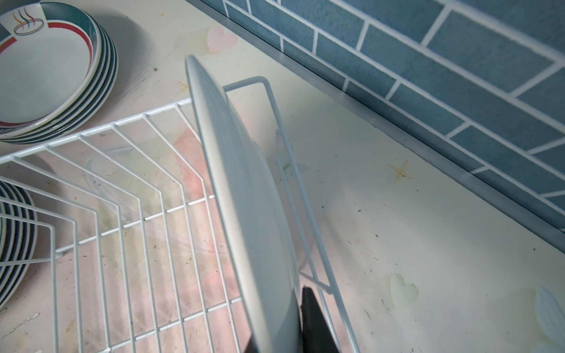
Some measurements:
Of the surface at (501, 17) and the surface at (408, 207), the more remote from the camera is the surface at (408, 207).
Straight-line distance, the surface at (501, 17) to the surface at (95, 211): 456 mm.
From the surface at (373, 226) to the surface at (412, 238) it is 47 mm.
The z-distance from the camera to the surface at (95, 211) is 258 mm.
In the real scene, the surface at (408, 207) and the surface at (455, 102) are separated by 123 mm, point to point.
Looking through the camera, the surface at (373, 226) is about 249 mm away.
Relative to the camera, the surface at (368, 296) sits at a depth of 230 mm.
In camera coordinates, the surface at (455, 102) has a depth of 225 mm.
